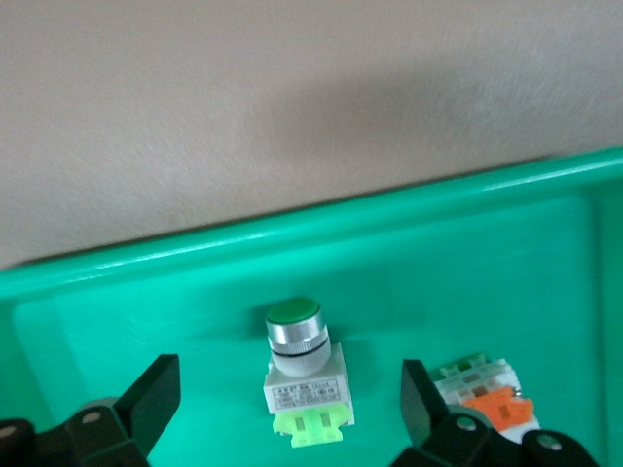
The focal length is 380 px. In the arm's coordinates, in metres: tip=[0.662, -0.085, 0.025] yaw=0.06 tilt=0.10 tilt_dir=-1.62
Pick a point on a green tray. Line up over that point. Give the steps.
Green tray: at (498, 263)
Where the gripper would land: (291, 378)
Error right in the picture ≈ 0.099 m
Error up in the picture ≈ 0.044 m
Picture right, in the arm's axes = (cos(yaw), sin(yaw)) = (cos(0.06), sin(0.06)) = (0.998, 0.060)
Picture up, in the arm's axes = (-sin(yaw), cos(yaw)) = (-0.060, 0.998)
Move = error right * picture right + error up * picture up = 0.099 * (0.998, 0.060) + 0.044 * (-0.060, 0.998) = (0.096, 0.050) m
Target = tip + move = (0.662, -0.085) + (0.096, 0.050) = (0.758, -0.035) m
Distance to move = sqrt(0.096^2 + 0.050^2) = 0.108 m
Already lined up (within 0.02 m)? 0.108 >= 0.02, so no
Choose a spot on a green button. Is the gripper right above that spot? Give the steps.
Green button: at (295, 310)
Where the gripper would land: (291, 378)
Error right in the picture ≈ 0.002 m
Error up in the picture ≈ 0.026 m
Picture right, in the arm's axes = (cos(yaw), sin(yaw)) = (cos(0.06), sin(0.06)) = (0.998, 0.060)
Picture up, in the arm's axes = (-sin(yaw), cos(yaw)) = (-0.060, 0.998)
Move = error right * picture right + error up * picture up = 0.002 * (0.998, 0.060) + 0.026 * (-0.060, 0.998) = (0.000, 0.026) m
Target = tip + move = (0.662, -0.085) + (0.000, 0.026) = (0.662, -0.059) m
Distance to move = sqrt(0.000^2 + 0.026^2) = 0.026 m
Lined up (within 0.02 m)? 0.026 >= 0.02, so no
